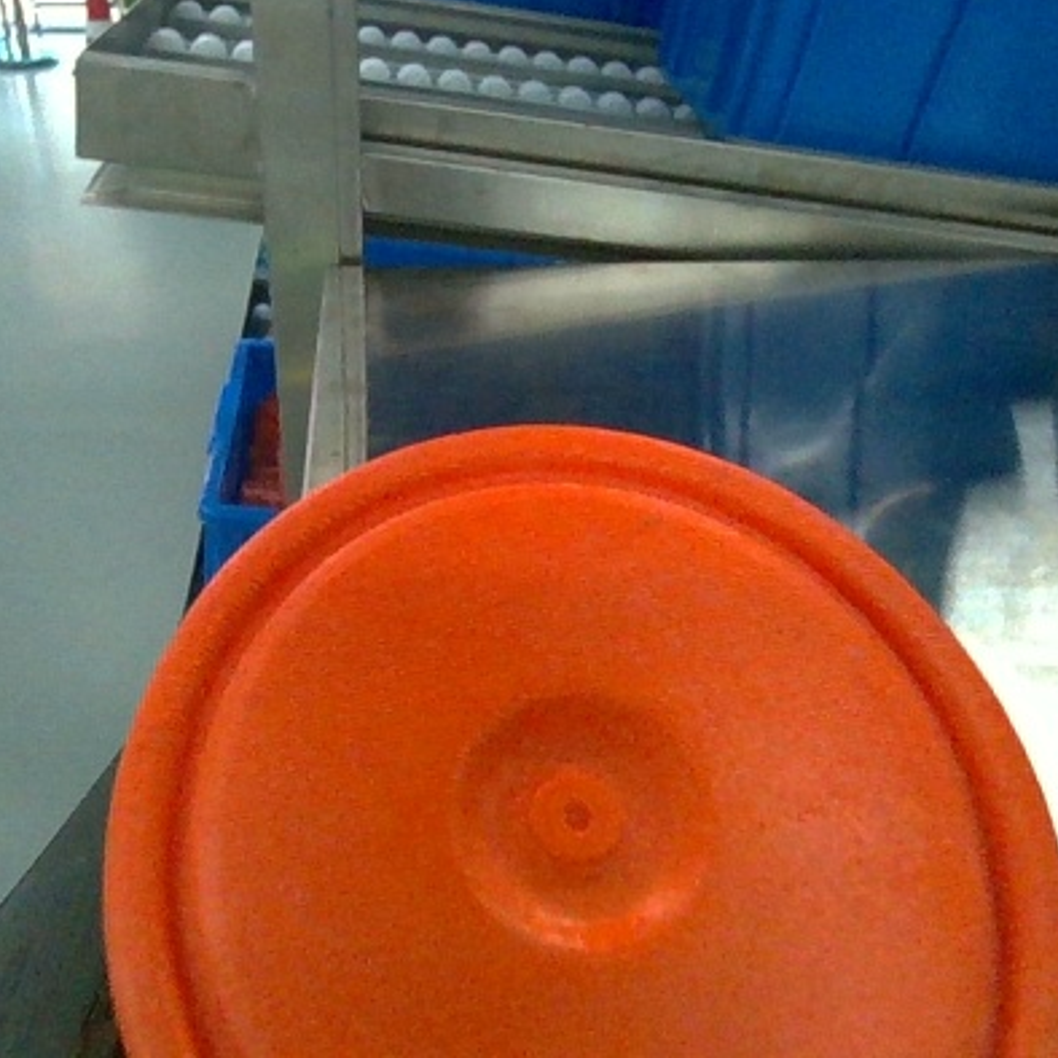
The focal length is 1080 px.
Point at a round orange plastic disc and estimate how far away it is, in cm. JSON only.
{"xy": [551, 747], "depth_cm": 6.7}
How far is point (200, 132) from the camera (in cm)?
73.1
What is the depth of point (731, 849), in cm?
6.5
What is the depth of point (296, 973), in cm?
6.3
